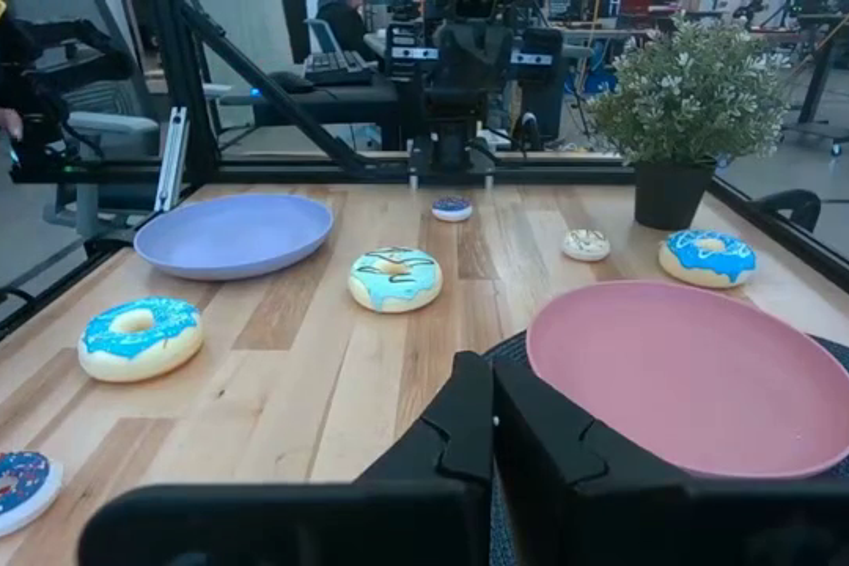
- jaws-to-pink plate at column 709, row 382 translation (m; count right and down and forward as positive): (0.166, 0.122, 0.195)
